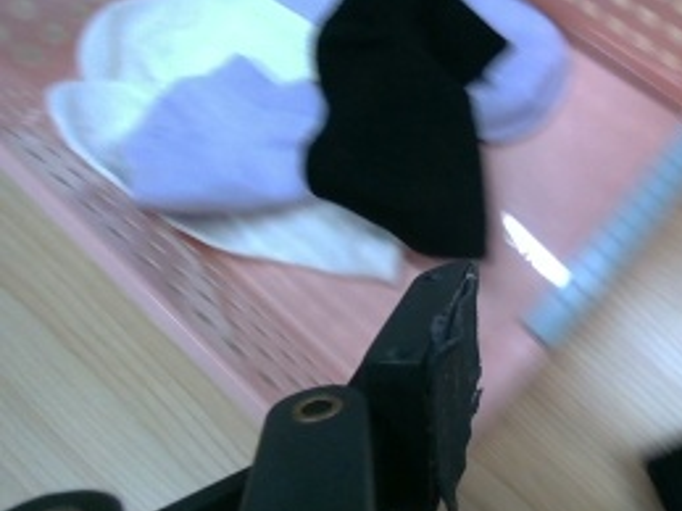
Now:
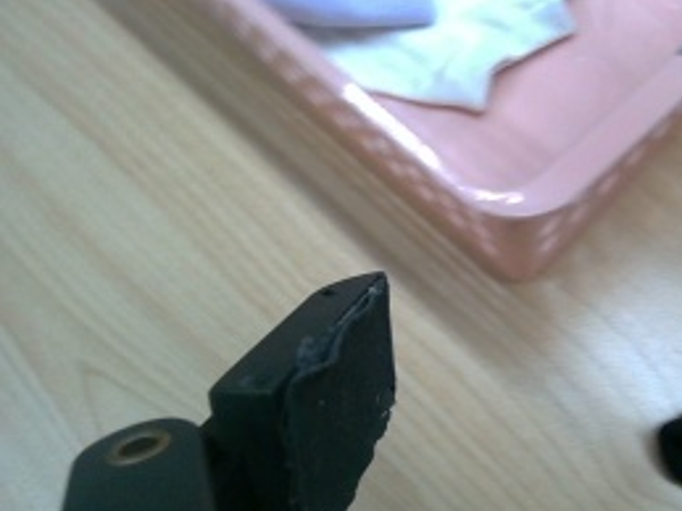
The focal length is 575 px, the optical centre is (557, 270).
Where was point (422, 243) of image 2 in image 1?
hidden
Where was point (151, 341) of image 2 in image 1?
out of view
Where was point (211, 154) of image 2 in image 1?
[150, 334]
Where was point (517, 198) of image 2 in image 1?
hidden
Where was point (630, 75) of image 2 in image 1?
[538, 238]
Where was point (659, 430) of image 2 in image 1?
out of view
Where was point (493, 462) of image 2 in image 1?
out of view
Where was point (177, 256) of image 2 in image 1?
[122, 440]
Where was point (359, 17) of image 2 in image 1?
[276, 200]
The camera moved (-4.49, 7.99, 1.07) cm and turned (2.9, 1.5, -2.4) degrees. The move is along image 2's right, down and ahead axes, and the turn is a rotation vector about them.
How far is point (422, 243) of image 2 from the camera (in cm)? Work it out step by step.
Match in image 1: hidden, so can't triangulate
Depth ≈ 21.7 cm
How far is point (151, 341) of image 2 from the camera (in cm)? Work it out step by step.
Match in image 1: out of view, so can't triangulate
Depth ≈ 20.6 cm
